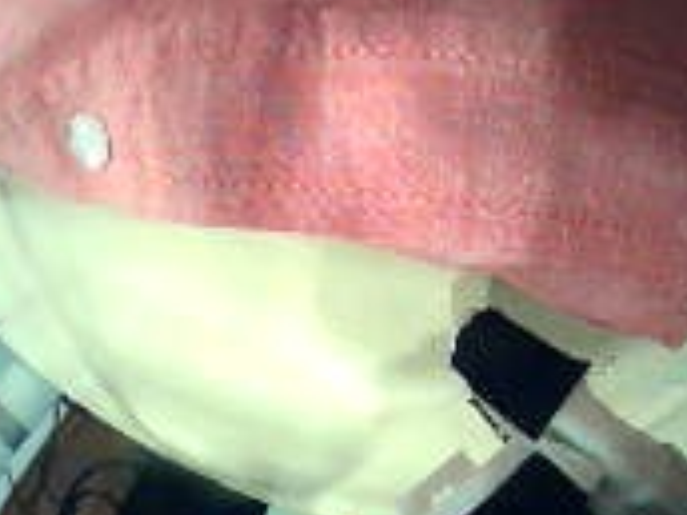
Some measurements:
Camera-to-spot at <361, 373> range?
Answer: Relative to the camera, the spot at <361, 373> sits at a depth of 0.10 metres.
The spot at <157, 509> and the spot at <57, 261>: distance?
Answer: The spot at <157, 509> and the spot at <57, 261> sit about 0.36 metres from each other.
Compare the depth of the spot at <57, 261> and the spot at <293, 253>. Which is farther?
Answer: Between the spot at <57, 261> and the spot at <293, 253>, the object deeper in the scene is the spot at <57, 261>.
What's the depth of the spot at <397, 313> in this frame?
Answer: The spot at <397, 313> appears at a camera distance of 0.08 metres.
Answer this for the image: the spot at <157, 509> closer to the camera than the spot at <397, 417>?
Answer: No
